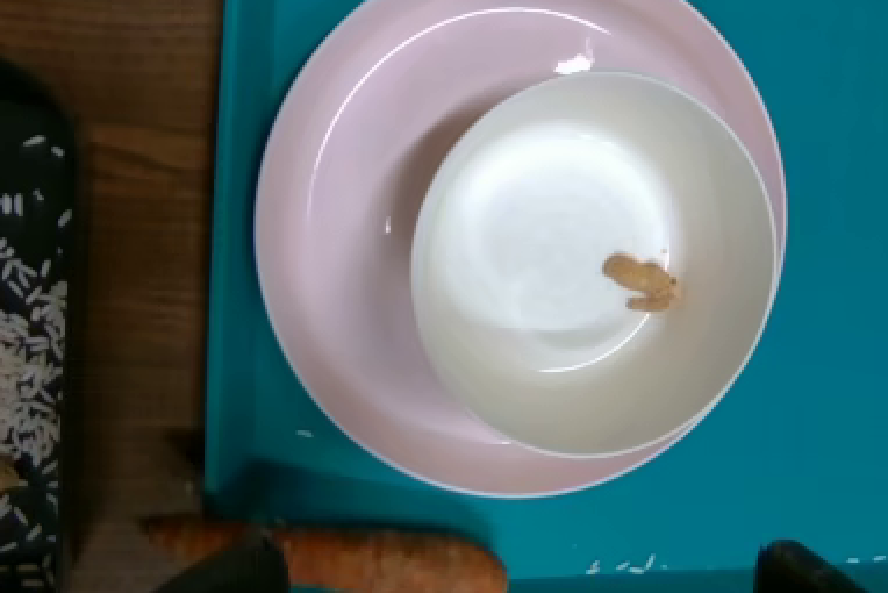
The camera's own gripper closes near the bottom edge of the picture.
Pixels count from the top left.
- Does the extended centerline of the gripper come within 0.5 inches of the white bowl near (600, 170)? Return a boolean.
- False
- How far is the white bowl near (600, 170) from me, looking through this camera?
- 10.7 inches.
